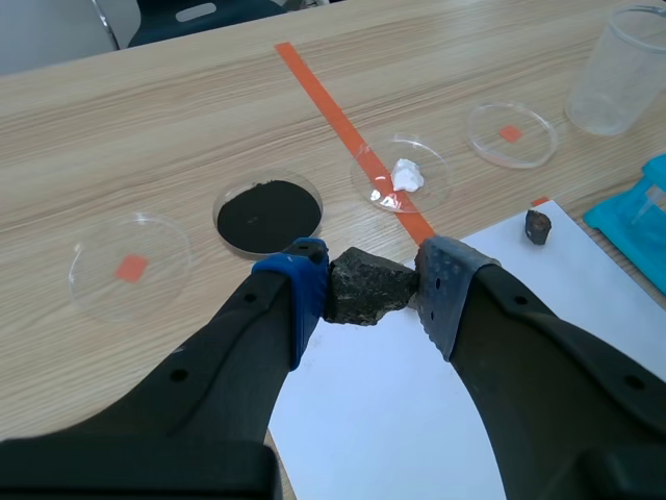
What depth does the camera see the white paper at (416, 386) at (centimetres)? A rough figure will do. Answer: Approximately 27 centimetres.
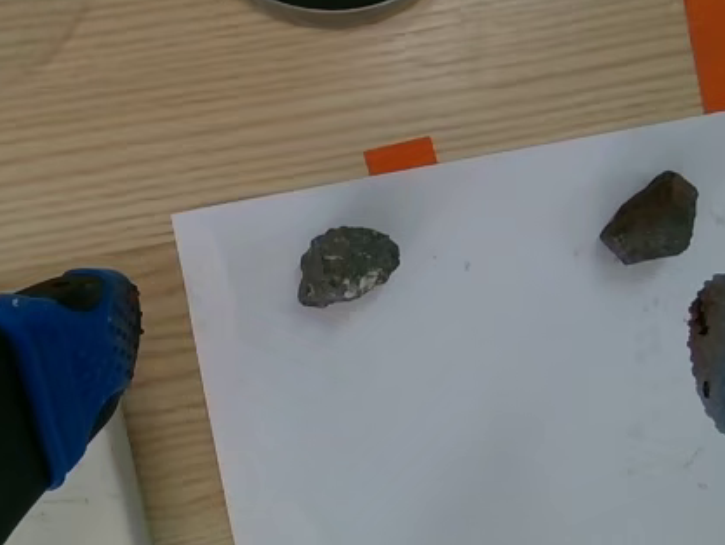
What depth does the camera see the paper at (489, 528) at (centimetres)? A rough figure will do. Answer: Approximately 20 centimetres.
